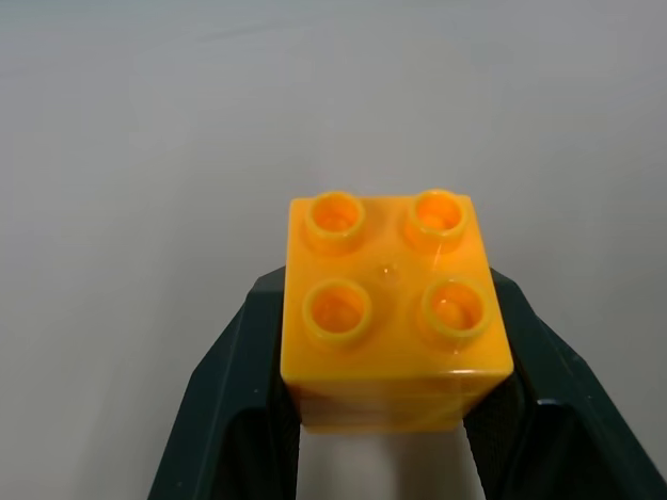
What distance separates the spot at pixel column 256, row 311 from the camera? 71 millimeters.
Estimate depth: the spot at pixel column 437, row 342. It's 61 millimeters away.
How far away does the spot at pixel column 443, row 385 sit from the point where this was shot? 62 millimeters.
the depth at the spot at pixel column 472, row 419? Somewhere near 74 millimeters.
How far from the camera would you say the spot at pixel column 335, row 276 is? It's about 68 millimeters away.
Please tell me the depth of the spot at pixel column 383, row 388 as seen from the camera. The spot at pixel column 383, row 388 sits about 63 millimeters away.
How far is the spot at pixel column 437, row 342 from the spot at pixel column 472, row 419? approx 24 millimeters
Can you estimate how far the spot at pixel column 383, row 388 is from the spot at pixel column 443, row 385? Close to 9 millimeters.
